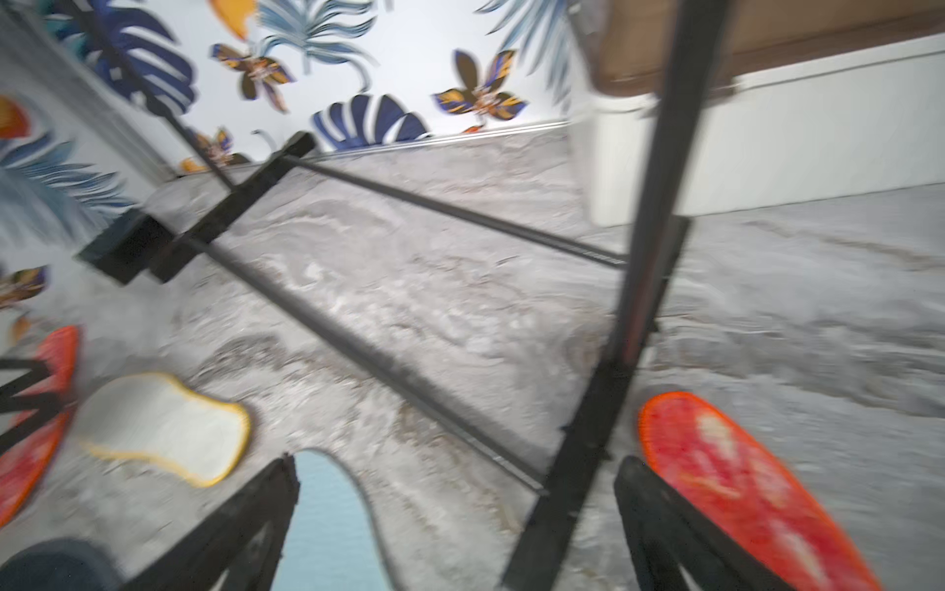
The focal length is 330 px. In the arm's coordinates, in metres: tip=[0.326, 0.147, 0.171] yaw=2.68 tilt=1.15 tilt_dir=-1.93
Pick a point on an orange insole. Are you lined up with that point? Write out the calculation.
Orange insole: pixel (704, 454)
Going straight down, the gripper lands at: (513, 532)
Error right in the picture ~ 0.127 m
Error up in the picture ~ 0.037 m
Picture right, in the arm's axes = (cos(yaw), sin(yaw)) = (cos(2.68), sin(2.68)) = (-0.895, 0.445)
Picture up, in the arm's axes = (-sin(yaw), cos(yaw)) = (-0.445, -0.895)
Move = error right * picture right + error up * picture up = 0.127 * (-0.895, 0.445) + 0.037 * (-0.445, -0.895) = (-0.130, 0.023) m
Goal = tip + move = (0.326, 0.147) + (-0.130, 0.023) = (0.196, 0.170) m
Length of the move = sqrt((-0.130)**2 + 0.023**2) = 0.132 m
Lined up (within 0.02 m)? 0.132 >= 0.02, so no
